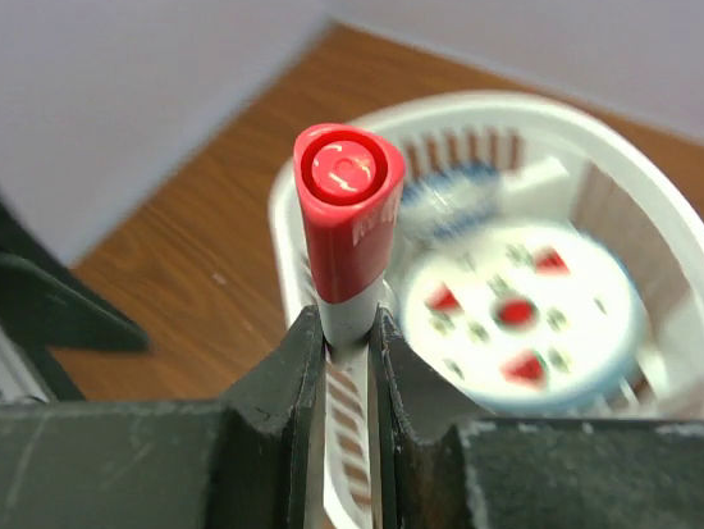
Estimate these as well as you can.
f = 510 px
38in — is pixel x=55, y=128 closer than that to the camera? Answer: yes
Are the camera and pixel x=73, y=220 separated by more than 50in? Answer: no
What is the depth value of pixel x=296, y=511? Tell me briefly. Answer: Somewhere near 2.7in.
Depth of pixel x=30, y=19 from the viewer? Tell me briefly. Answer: 23.4in, roughly.
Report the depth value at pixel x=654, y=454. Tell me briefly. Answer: 1.3in from the camera.
